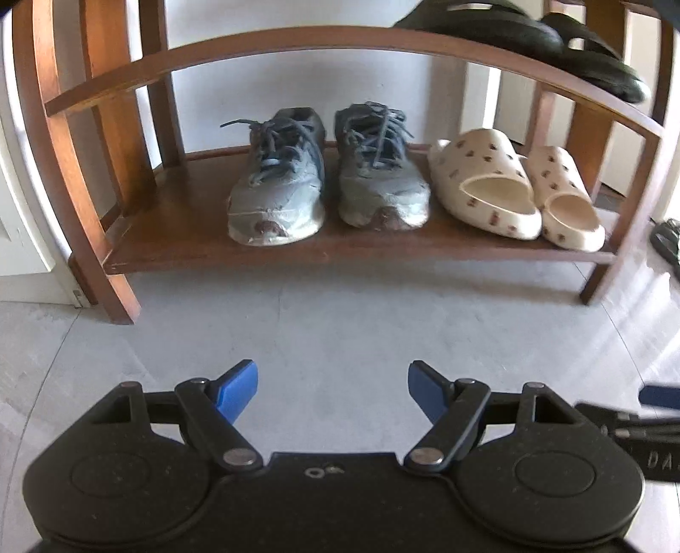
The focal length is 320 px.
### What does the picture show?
A black gripper with blue-tipped fingers faces a wooden rack holding grey trainers, cream clogs and dark footwear on a grey tiled floor.

### i need the depth for the brown wooden shoe rack at column 340, row 251
In centimeters, please. Return JSON.
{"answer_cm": 31.0}

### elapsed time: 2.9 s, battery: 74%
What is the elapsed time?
The elapsed time is 2.9 seconds.

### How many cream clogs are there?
Two cream clogs.

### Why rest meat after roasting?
Resting lets the juices settle so the meat stays moist when it is cut.

### The spot at column 514, row 218 or the spot at column 110, row 324, which one's closer? Return JSON.
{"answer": "spot at column 514, row 218"}

